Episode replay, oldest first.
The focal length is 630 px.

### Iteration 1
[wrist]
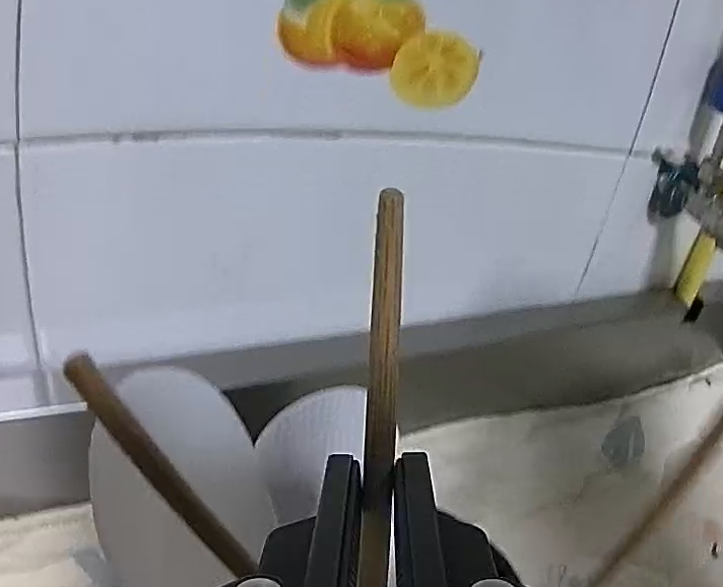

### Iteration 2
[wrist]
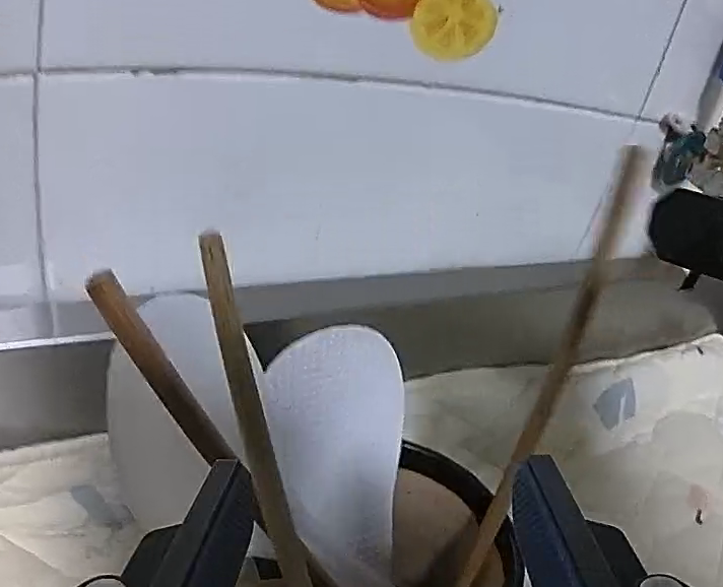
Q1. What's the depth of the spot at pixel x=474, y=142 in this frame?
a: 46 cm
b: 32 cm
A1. b

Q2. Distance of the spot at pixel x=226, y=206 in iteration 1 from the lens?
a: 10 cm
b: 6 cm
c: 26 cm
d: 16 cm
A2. c

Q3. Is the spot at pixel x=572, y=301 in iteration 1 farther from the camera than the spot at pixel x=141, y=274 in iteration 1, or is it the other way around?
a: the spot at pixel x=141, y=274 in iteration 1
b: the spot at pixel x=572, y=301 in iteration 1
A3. b

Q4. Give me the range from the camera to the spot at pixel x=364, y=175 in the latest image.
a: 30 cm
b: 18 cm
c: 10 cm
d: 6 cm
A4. a

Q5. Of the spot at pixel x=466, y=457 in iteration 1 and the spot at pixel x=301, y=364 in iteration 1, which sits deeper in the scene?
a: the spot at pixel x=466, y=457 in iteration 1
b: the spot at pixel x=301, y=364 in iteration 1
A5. a

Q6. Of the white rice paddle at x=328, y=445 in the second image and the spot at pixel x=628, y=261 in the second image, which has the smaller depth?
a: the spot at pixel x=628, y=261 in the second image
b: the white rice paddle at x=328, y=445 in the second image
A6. b

